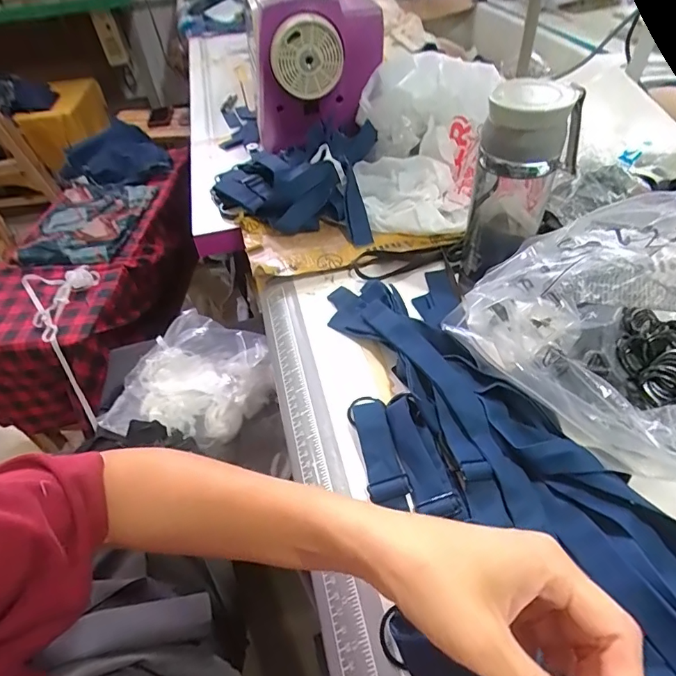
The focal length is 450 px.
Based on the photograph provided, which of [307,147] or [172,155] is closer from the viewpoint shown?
[307,147]

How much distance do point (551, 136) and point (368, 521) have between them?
32.0 centimetres

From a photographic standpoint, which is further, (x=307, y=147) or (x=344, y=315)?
(x=307, y=147)

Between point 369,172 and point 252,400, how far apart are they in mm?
383

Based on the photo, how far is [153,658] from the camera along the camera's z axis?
0.43 meters

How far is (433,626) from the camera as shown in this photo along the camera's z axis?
194 mm

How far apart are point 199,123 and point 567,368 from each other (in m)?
0.84

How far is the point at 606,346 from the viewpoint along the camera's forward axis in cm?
39.5

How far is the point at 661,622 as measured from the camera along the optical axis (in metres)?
0.27

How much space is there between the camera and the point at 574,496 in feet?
1.05

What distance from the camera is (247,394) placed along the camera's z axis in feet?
2.34

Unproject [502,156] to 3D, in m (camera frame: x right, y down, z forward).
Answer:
(0.136, -0.150, 0.376)

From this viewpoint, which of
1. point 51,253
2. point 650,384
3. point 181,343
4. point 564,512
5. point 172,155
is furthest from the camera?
point 172,155

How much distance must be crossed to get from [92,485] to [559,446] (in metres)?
0.32

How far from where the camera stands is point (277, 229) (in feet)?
1.91

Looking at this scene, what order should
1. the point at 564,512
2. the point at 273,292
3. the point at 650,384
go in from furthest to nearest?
the point at 273,292
the point at 650,384
the point at 564,512

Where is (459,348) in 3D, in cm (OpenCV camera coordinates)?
(10.4, 0.9, 39.1)

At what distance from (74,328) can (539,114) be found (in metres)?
0.93

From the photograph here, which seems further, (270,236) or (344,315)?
(270,236)

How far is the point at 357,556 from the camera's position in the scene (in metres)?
0.22

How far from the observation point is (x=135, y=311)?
1080 mm

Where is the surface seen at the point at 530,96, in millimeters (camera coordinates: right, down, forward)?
(152, -191, 360)

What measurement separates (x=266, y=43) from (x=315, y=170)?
0.20 meters
